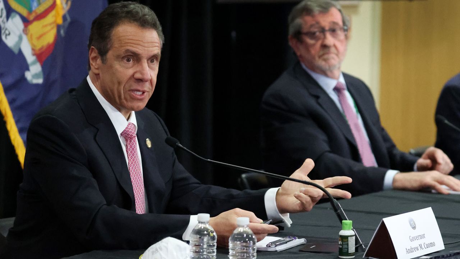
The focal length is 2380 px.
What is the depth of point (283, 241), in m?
5.979
